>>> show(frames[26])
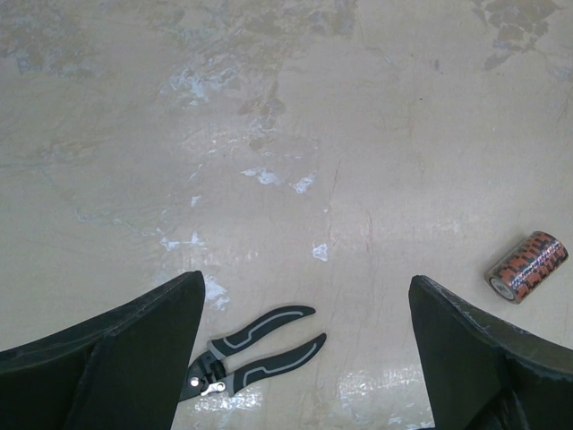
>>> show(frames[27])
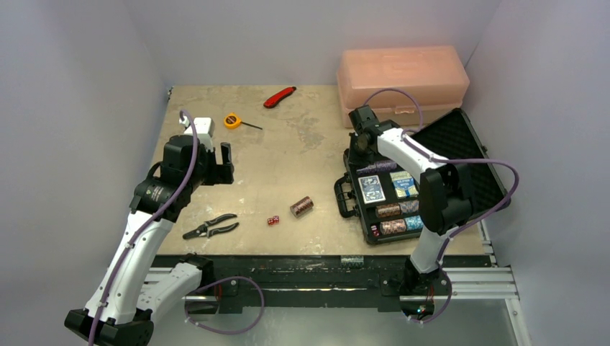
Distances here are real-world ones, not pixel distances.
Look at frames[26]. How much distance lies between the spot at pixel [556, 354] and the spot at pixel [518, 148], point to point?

Approximately 38.7 centimeters

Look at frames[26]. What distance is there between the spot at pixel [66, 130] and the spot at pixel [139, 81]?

Approximately 8.5 centimeters

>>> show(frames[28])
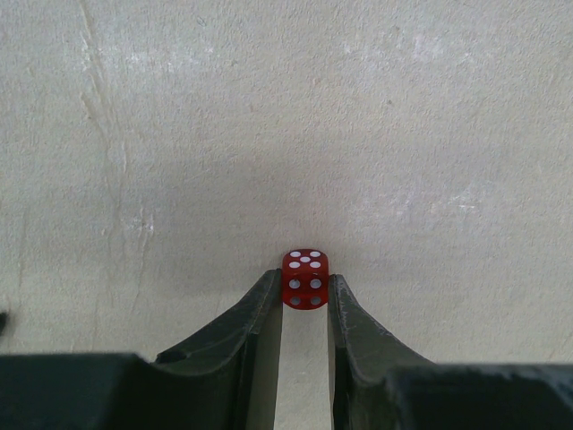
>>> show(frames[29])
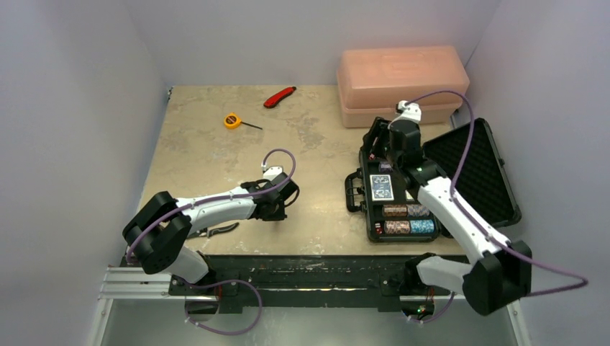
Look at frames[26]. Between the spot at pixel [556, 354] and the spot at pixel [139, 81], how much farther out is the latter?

Approximately 33.5 centimeters

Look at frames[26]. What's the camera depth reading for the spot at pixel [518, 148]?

Approximately 38.8 centimeters

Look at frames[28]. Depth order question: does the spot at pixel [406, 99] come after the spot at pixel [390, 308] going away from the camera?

No

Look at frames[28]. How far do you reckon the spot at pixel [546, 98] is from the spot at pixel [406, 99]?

Approximately 5.2 centimeters

